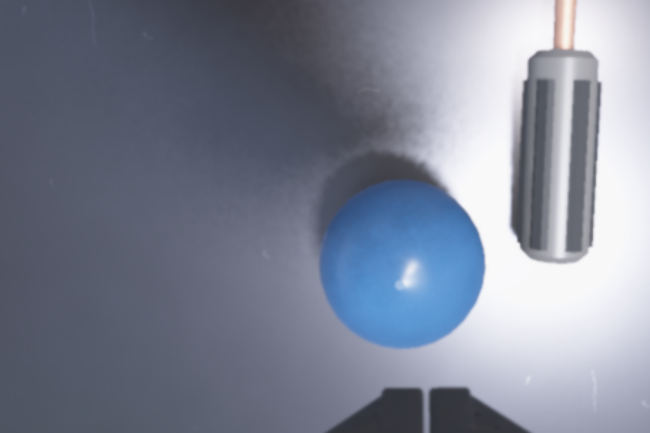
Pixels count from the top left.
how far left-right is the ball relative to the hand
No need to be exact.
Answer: Left: 6 mm.
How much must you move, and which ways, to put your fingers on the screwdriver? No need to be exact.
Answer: Right: 44 mm, up: 40 mm and forward: 119 mm.
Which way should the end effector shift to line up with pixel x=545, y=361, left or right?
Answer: Right.
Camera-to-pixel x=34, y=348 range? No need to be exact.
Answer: Approximately 258 mm.
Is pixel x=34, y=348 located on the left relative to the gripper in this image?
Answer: Yes.
